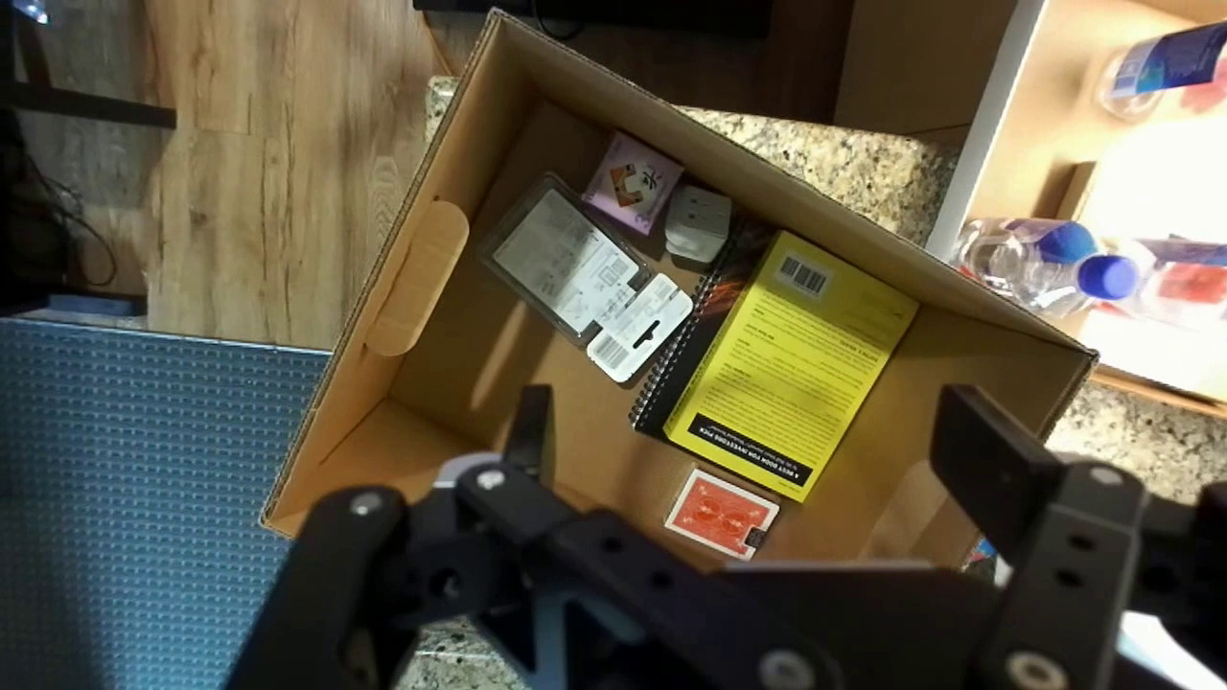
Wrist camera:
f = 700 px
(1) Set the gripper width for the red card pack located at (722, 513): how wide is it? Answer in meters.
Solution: 0.093
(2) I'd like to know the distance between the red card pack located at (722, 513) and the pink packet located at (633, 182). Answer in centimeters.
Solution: 32.4
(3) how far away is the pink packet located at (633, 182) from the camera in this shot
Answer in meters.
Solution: 0.560
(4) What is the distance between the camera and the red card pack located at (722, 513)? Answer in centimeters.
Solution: 67.2
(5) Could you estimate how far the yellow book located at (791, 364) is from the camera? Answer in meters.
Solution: 0.619
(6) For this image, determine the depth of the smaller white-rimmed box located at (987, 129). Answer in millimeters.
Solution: 601
